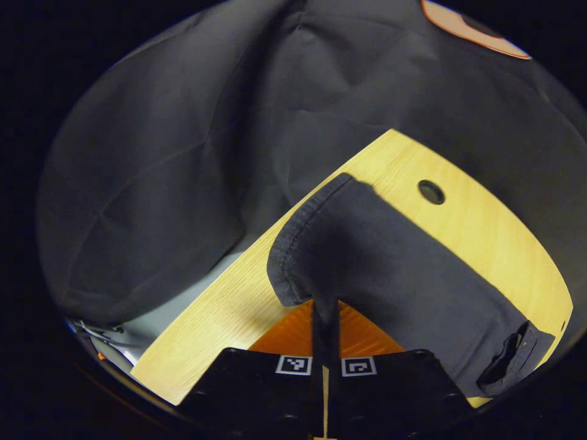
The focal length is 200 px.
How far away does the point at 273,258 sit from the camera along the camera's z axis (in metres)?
0.193

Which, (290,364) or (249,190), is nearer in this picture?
(290,364)

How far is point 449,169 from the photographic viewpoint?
0.291 meters

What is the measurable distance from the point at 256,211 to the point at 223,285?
0.581 m

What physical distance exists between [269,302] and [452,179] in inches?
15.21

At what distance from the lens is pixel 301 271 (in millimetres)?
189

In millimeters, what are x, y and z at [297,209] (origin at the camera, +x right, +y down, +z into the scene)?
(4, -13, 226)

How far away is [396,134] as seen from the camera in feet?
1.120

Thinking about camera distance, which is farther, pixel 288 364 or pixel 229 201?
pixel 229 201

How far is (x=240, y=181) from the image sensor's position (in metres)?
0.583

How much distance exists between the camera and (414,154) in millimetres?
306

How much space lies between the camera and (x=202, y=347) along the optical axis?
0.146m

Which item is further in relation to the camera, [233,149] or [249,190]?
[249,190]

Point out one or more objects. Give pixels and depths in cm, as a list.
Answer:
- jeans (388,269): 19.2 cm

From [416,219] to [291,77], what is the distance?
0.448 metres

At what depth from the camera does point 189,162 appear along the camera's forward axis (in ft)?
1.297

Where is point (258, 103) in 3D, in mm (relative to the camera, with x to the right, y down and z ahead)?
(-99, -323, 399)

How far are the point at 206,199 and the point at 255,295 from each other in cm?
43.8
